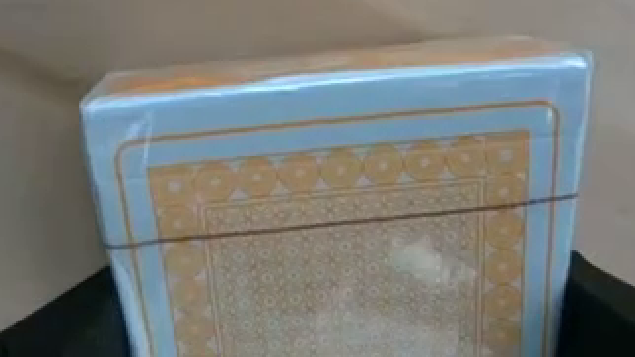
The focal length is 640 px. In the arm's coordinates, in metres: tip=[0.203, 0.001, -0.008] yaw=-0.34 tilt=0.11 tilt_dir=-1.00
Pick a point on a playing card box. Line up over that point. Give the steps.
Playing card box: pixel (340, 283)
Going straight down, the gripper lands at: (333, 281)
Offset right in the picture ~ -0.003 m
Offset up in the picture ~ 0.014 m
Picture right, in the arm's axes = (cos(yaw), sin(yaw)) = (cos(-0.34), sin(-0.34)) = (0.943, -0.333)
Picture up, in the arm's axes = (-sin(yaw), cos(yaw)) = (0.333, 0.943)
Move = offset right * picture right + offset up * picture up = -0.003 * (0.943, -0.333) + 0.014 * (0.333, 0.943) = (0.002, 0.014) m
New position = tip + move = (0.203, 0.001) + (0.002, 0.014) = (0.205, 0.015) m
Length of the move = sqrt(0.002**2 + 0.014**2) = 0.014 m
Already lined up (within 0.02 m)? 0.014 < 0.02, so yes
